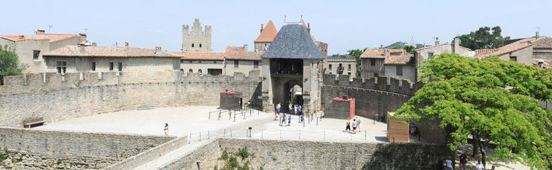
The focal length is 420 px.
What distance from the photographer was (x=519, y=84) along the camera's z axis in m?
19.6

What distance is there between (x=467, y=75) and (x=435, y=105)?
2.93 meters

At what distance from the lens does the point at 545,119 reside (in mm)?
18007

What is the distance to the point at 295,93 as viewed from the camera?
54.9m

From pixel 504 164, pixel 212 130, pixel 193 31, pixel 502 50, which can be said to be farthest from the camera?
pixel 193 31

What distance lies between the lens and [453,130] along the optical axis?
68.5 feet

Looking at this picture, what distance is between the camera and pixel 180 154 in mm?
20256

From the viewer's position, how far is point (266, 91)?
3447 cm

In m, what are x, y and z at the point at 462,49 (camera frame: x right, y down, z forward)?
(19.73, -3.80, 43.62)

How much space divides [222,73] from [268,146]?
3294cm

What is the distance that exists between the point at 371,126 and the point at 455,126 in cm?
1012

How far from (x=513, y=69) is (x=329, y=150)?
10207mm

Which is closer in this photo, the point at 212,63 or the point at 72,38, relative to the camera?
the point at 72,38

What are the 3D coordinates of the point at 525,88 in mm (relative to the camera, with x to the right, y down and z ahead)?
(11863, 183, 19360)

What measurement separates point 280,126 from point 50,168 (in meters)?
13.9

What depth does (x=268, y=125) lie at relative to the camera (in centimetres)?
2885

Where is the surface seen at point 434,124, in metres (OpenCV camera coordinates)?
(8.93, 2.23, 23.21)

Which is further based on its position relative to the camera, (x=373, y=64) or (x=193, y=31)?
(x=193, y=31)

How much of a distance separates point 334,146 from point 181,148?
8.06 meters

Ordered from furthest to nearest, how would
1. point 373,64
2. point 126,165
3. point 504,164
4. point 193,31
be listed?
point 193,31, point 373,64, point 504,164, point 126,165

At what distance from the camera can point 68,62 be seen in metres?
36.9

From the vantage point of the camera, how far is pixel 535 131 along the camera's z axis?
16972 mm

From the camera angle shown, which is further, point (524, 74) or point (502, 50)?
point (502, 50)
